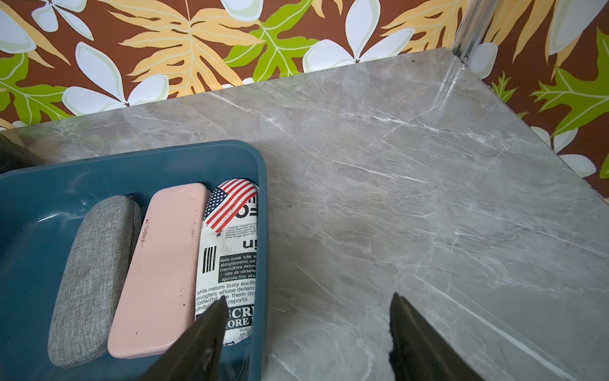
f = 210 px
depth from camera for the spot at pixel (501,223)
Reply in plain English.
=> From the lens, the spot at pixel (501,223) is about 0.238 metres away.
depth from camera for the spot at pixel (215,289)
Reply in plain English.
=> From the lens, the spot at pixel (215,289) is about 0.194 metres away.
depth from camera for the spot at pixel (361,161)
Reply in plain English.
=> From the lens, the spot at pixel (361,161) is about 0.303 metres away.
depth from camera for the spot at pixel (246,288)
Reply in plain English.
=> From the lens, the spot at pixel (246,288) is about 0.193 metres away.
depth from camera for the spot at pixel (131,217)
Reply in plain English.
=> From the lens, the spot at pixel (131,217) is about 0.250 metres away.
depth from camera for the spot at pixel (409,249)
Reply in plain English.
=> From the lens, the spot at pixel (409,249) is about 0.234 metres away.
